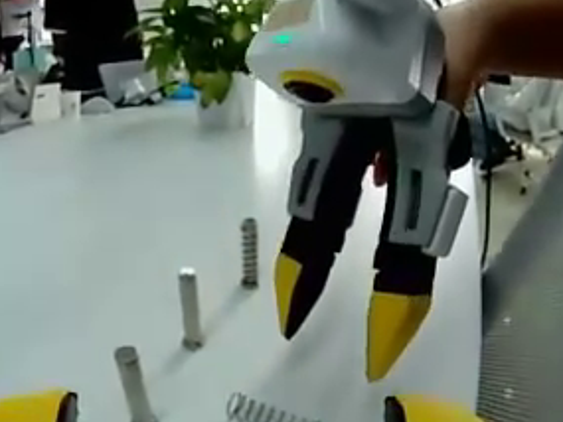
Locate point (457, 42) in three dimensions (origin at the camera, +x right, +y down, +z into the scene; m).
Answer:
(0.099, -0.091, 0.203)

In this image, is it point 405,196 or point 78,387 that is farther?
point 78,387

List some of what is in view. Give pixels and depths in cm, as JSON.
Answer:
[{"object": "spring-covered pin", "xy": [245, 251], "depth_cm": 33.3}]

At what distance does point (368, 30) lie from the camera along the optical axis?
0.495 feet

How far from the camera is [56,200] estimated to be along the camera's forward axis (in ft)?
1.753

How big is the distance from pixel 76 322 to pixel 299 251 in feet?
0.620

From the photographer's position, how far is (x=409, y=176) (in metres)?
0.187

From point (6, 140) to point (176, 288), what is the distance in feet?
3.062

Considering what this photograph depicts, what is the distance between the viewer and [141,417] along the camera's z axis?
0.195m

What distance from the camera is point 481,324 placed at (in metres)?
0.290

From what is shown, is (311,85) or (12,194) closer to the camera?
(311,85)

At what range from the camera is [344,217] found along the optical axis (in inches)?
8.90

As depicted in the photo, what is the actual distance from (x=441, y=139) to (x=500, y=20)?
10.8 cm

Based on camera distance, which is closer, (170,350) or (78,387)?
(78,387)

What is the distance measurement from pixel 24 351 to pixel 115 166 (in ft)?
1.569

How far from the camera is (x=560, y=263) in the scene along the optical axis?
0.841 feet

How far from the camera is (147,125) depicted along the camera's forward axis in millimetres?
1026

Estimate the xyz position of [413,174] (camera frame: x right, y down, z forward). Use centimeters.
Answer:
(6.1, -1.6, 18.6)
